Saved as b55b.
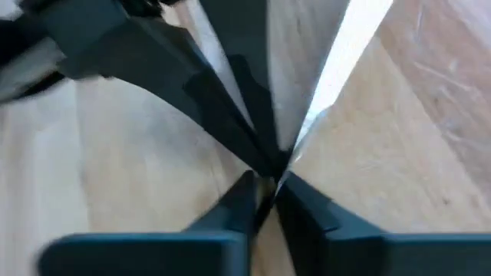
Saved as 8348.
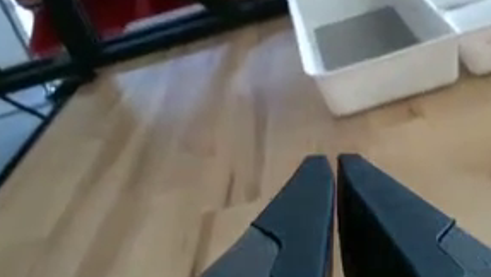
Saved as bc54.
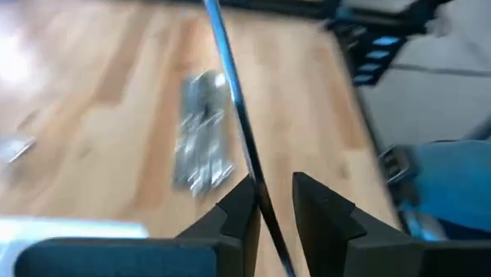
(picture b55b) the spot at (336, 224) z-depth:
6.1 cm
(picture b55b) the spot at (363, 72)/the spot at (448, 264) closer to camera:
the spot at (448, 264)
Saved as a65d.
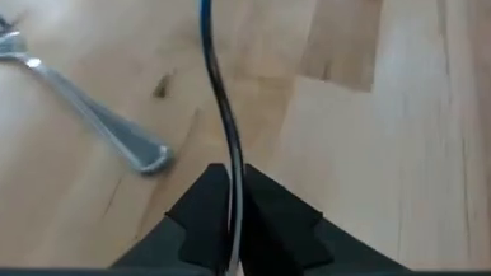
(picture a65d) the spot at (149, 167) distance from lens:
20.5 cm
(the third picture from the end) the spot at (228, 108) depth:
54.2 cm
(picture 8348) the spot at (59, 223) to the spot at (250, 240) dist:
42.5 cm
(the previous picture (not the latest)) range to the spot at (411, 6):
68.5 cm
